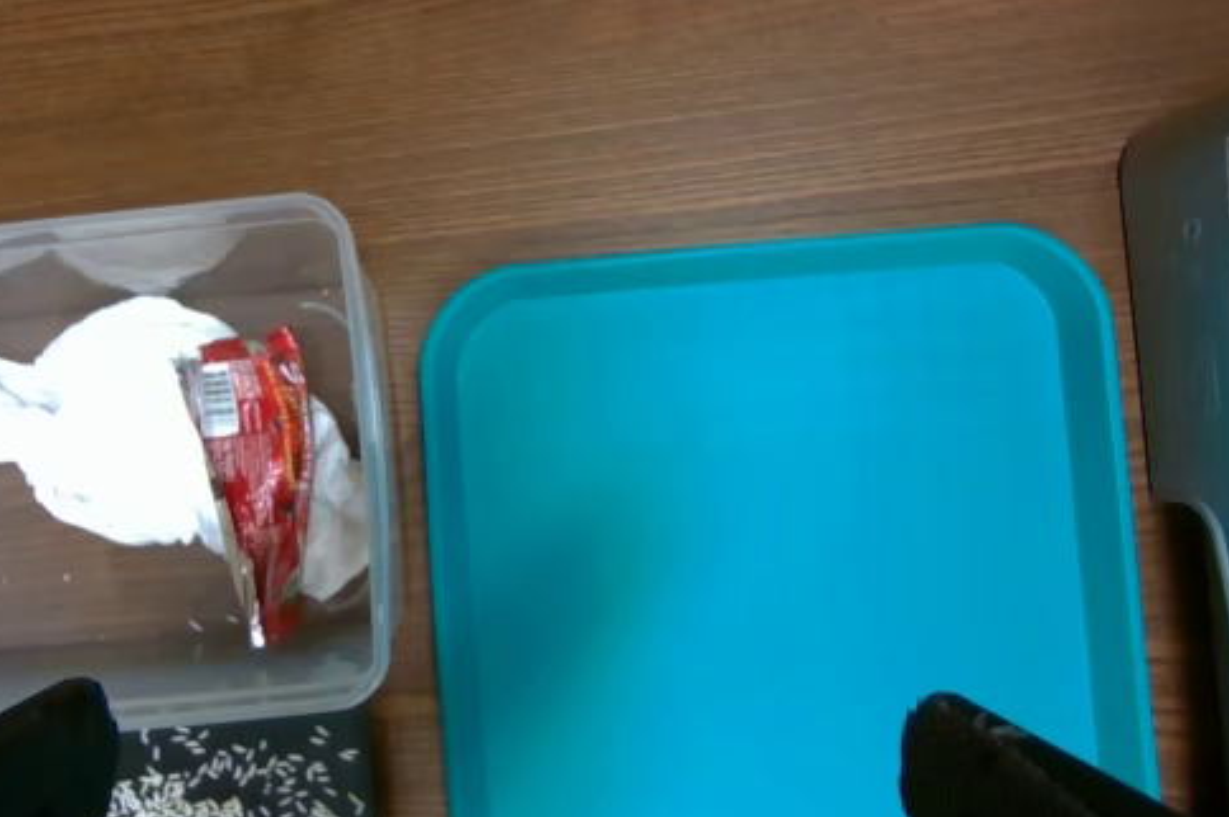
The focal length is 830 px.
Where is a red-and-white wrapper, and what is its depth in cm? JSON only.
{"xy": [260, 470], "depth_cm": 35.7}
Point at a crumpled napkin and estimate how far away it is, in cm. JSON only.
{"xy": [77, 432], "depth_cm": 36.7}
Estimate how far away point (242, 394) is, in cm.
35.6
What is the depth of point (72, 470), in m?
0.37
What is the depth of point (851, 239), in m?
0.37
